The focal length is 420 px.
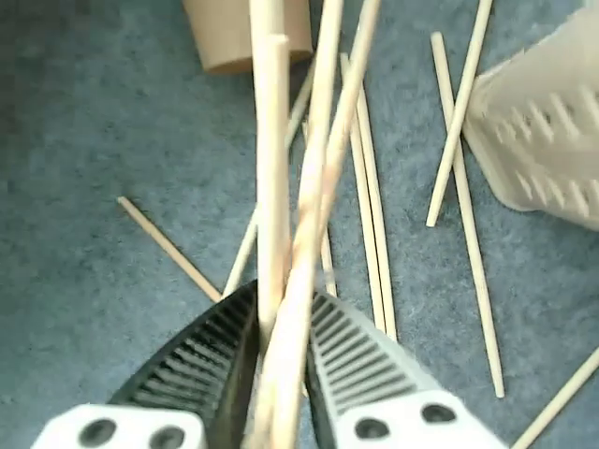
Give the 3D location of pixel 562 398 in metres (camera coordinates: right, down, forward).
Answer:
(0.143, 0.095, 0.229)

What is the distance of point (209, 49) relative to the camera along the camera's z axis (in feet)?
0.621

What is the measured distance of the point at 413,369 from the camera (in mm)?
90

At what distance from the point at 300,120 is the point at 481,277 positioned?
13.0cm

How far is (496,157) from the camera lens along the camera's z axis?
0.651ft

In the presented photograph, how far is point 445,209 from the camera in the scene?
227 mm

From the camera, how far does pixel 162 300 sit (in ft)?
0.872

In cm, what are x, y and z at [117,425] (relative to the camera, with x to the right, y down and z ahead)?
(-3.2, 3.5, 7.4)

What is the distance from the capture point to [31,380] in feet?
0.966

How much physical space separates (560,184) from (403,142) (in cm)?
8.9

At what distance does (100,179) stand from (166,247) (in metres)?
0.058

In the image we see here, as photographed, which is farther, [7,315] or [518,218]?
[7,315]

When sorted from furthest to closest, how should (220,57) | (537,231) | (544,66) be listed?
1. (537,231)
2. (220,57)
3. (544,66)

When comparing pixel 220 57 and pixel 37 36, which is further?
pixel 37 36

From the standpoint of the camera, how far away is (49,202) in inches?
10.58

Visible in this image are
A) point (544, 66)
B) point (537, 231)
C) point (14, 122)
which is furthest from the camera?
point (14, 122)

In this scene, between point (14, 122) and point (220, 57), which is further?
point (14, 122)

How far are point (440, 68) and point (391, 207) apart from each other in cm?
7.4

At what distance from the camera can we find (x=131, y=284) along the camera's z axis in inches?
10.55

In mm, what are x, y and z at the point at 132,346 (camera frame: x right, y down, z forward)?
(-109, 79, 275)

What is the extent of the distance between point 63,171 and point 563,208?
0.878 ft

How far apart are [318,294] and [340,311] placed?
11 millimetres

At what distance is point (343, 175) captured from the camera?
0.234 m
